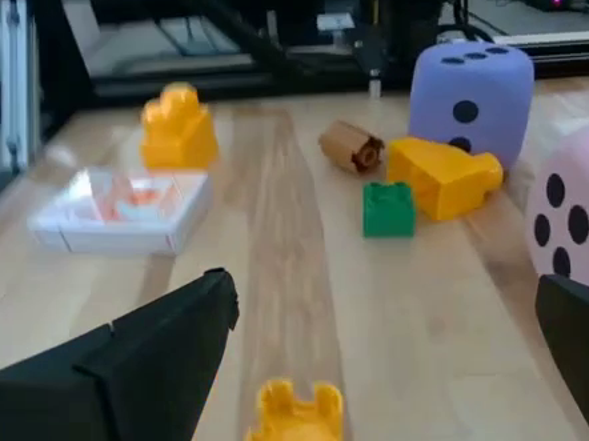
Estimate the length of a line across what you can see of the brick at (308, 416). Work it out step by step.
True span: about 3.2 cm
Edges: (257, 416), (343, 416)
Apparent span = 343 - 257 = 86 px
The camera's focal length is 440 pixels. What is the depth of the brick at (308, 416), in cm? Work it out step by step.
Depth = focal length * true span / apparent span = 440 * 3.2 / 86 = 16.4 cm
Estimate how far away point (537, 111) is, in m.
0.42
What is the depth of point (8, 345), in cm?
21.2
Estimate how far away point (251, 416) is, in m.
0.18
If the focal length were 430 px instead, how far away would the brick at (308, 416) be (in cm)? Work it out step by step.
Depth = focal length * true span / apparent span = 430 * 3.2 / 86 = 16.0 cm
